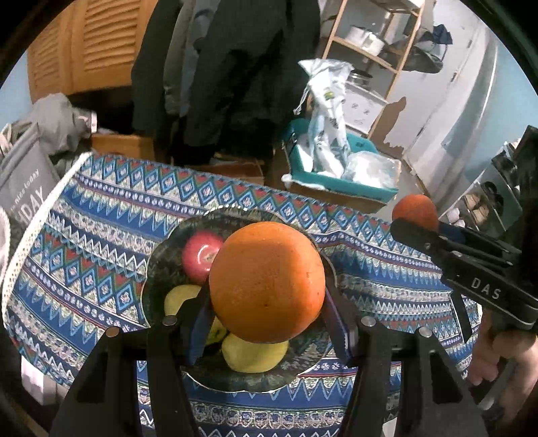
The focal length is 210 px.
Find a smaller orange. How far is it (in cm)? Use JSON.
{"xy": [417, 208], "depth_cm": 13.4}
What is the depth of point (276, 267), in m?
0.086
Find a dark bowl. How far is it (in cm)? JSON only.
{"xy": [212, 372], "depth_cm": 17.8}
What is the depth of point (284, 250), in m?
0.090
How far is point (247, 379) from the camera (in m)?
0.181
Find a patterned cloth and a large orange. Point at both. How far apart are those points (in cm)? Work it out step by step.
Patterned cloth: at (107, 244), depth ~ 25.5 cm
Large orange: at (266, 273), depth ~ 8.4 cm
Gap in the image plane ~ 25.4 cm
Depth gap = 25.5 - 8.4 = 17.1 cm
Total distance = sqrt(gap in the image plane**2 + depth gap**2) = sqrt(25.4**2 + 17.1**2) = 30.6 cm
